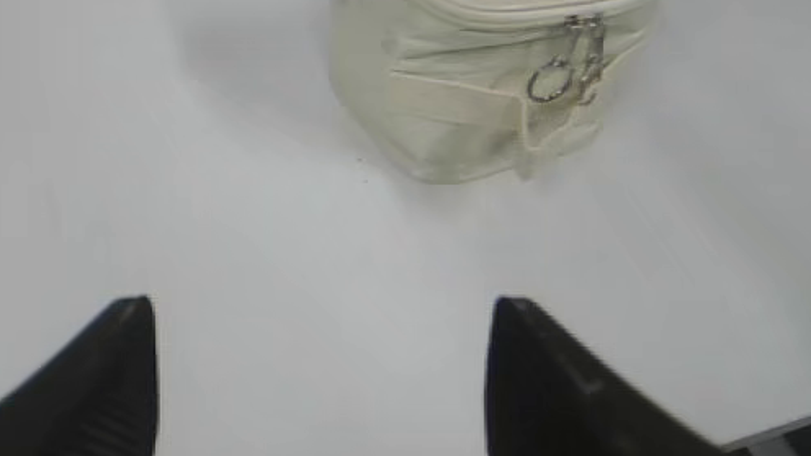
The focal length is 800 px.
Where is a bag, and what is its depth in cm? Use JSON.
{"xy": [499, 12], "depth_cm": 39.7}
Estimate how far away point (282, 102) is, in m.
0.547
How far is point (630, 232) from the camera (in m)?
0.474
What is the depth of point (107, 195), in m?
0.482
